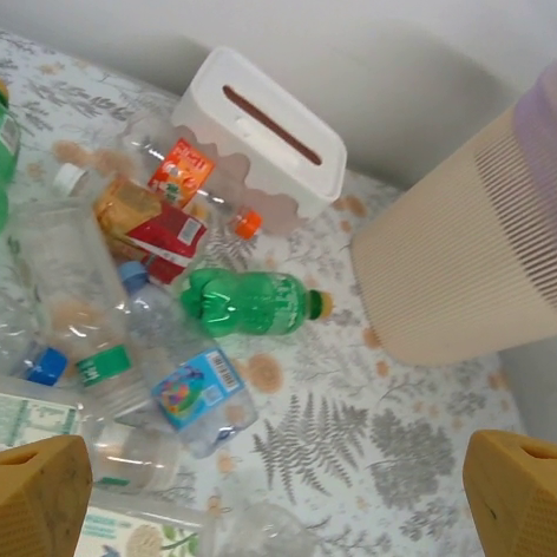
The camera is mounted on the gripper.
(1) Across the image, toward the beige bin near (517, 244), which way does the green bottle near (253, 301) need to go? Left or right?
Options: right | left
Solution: right
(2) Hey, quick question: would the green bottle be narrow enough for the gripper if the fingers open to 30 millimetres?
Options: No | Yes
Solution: No
